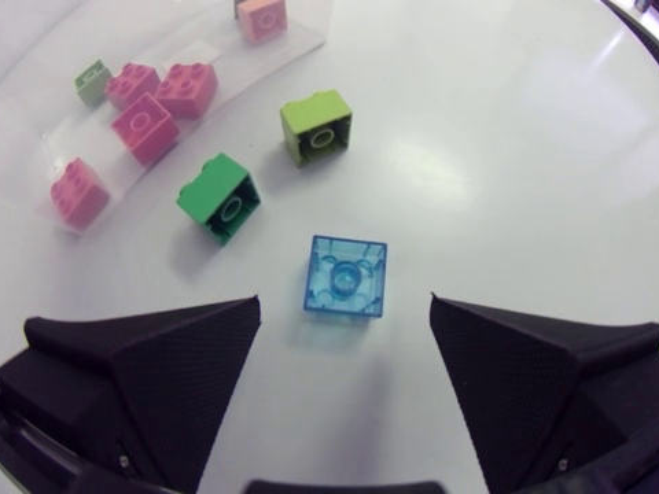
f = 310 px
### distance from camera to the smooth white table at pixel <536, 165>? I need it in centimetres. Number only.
17.2

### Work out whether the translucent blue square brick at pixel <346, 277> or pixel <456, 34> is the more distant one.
pixel <456, 34>

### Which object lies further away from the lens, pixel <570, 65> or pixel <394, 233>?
pixel <570, 65>

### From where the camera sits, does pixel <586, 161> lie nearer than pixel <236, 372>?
no

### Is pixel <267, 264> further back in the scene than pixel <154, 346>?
yes

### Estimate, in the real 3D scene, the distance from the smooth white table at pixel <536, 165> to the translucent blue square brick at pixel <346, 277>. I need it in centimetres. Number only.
15.4

